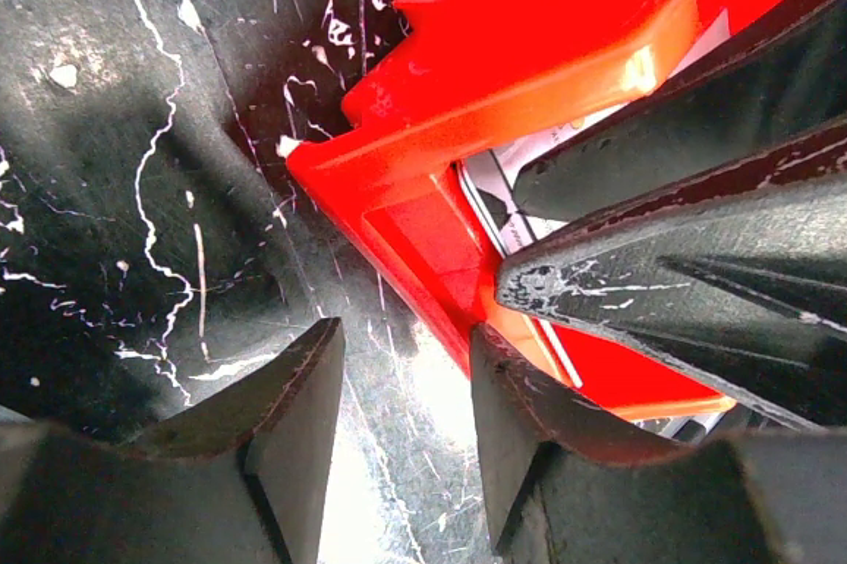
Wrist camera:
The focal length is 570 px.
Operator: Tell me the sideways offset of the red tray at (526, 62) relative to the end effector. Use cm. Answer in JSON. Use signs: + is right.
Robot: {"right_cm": 2.2}
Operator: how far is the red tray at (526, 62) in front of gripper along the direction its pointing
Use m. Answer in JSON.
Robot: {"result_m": 0.007}
